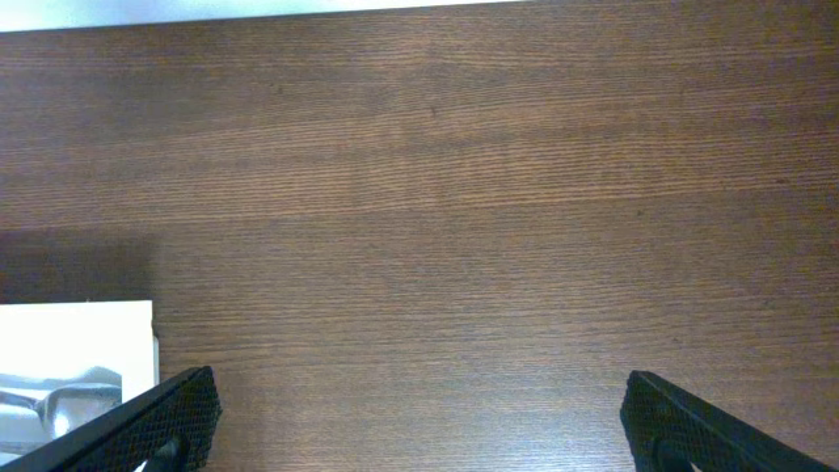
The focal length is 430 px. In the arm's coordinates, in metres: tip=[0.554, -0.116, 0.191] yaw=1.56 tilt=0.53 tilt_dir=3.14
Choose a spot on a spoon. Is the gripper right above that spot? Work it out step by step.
Spoon: pixel (76, 401)
Spot straight below the gripper: (418, 313)
Error right in the image: about -0.226 m
Error up in the image: about -0.059 m
Image right, in the arm's axes = (cos(yaw), sin(yaw)) = (cos(1.56), sin(1.56)) = (0.011, 1.000)
Image up, in the arm's axes = (-sin(yaw), cos(yaw)) = (-1.000, 0.011)
Move = error right * image right + error up * image up = -0.226 * (0.011, 1.000) + (-0.059) * (-1.000, 0.011) = (0.057, -0.227) m
New position = tip + move = (0.554, -0.116) + (0.057, -0.227) = (0.611, -0.343) m
Distance to move = sqrt(0.057^2 + (-0.227)^2) = 0.234 m
Lined up (within 0.02 m)? 0.234 >= 0.02, so no
